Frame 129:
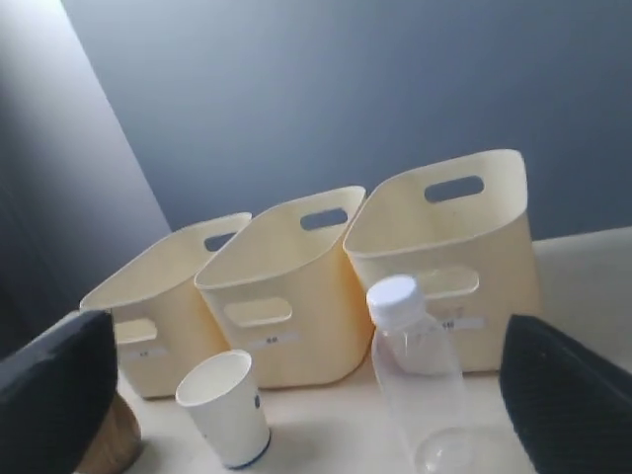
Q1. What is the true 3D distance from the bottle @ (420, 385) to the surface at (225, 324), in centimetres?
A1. 25.1 cm

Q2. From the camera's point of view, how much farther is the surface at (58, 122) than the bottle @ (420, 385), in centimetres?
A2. 104.4 cm

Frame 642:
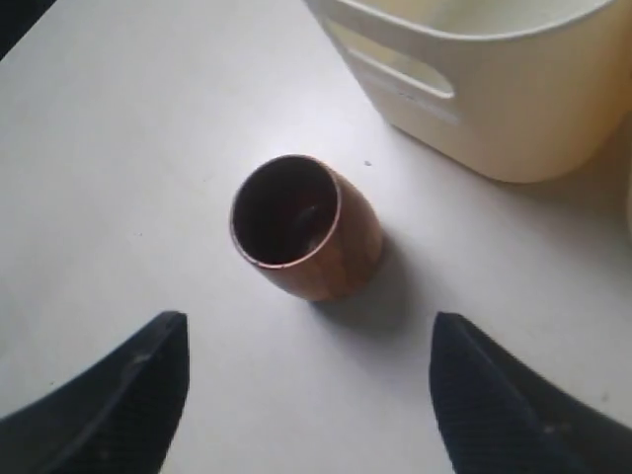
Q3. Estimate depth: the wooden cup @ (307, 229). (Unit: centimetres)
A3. 32.2 cm

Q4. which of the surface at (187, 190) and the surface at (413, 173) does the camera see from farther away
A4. the surface at (187, 190)

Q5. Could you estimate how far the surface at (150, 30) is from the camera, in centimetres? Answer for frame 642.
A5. 51.5 cm

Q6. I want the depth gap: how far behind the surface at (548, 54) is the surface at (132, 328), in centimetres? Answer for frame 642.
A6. 19.8 cm

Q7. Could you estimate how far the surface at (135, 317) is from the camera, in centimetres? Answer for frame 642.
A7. 37.2 cm

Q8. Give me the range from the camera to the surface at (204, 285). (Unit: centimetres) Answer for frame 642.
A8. 35.7 cm

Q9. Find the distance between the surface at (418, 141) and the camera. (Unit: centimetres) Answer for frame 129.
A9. 98.7 cm

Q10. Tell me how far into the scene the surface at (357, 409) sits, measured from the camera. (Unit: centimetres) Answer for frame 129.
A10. 48.2 cm

